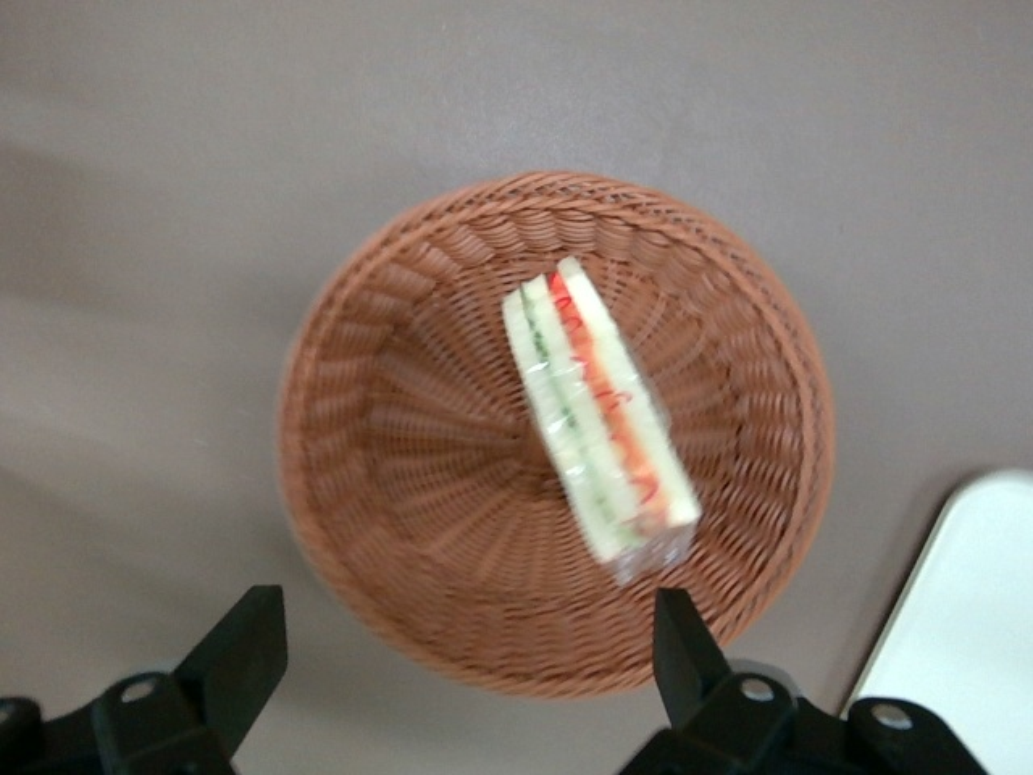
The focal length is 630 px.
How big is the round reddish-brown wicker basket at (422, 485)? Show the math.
Real size ≈ 28.7 cm
Edge pixels: (281, 434), (832, 434)
Apparent size = 832 − 281 = 551 px
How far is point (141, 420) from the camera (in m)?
0.40
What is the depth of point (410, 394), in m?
0.37
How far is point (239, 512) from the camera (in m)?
0.41
